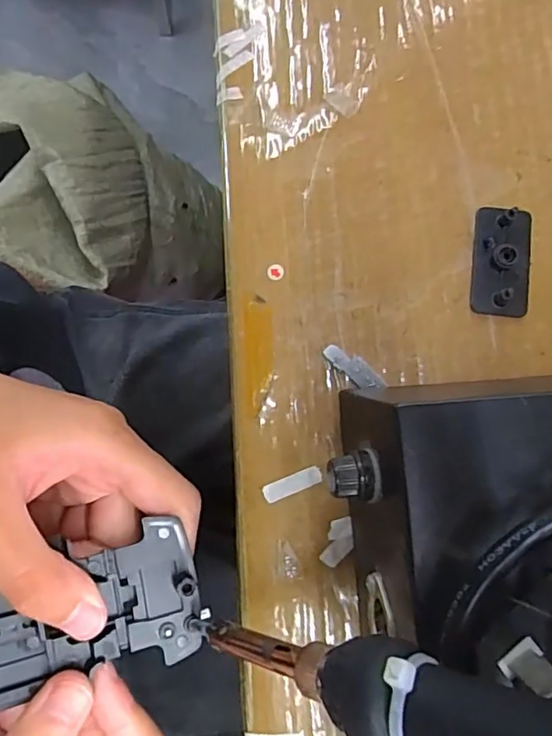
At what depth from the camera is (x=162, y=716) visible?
1.255 feet

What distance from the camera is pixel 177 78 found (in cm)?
111.0

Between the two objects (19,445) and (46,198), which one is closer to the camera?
(19,445)

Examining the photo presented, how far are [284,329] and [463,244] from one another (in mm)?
74

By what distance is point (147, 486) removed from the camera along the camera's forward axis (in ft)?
0.604

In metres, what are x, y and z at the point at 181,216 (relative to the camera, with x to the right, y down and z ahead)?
(-0.140, -0.225, 0.830)

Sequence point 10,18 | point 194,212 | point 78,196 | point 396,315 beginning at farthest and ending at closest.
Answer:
point 10,18 > point 194,212 > point 78,196 > point 396,315

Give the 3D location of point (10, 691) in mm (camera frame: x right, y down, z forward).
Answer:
(-81, 99, 171)

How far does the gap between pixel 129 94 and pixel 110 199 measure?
21.34 inches

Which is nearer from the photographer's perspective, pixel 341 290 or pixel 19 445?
pixel 19 445

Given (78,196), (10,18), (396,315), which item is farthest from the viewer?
(10,18)

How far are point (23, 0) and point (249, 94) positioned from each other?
117.0cm

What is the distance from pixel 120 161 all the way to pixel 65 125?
0.255 ft

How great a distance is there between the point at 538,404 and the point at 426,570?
0.168ft

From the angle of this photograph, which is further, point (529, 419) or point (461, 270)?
point (461, 270)

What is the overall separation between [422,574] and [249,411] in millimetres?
84

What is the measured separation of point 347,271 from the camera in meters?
0.206

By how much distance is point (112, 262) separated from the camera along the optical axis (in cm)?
69.1

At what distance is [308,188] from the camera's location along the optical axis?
0.212 m

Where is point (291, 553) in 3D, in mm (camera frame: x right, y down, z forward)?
(5, 62, 187)

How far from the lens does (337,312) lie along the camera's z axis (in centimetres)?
20.4

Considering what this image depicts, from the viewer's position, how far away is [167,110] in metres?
1.121

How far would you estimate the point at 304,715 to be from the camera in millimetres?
180
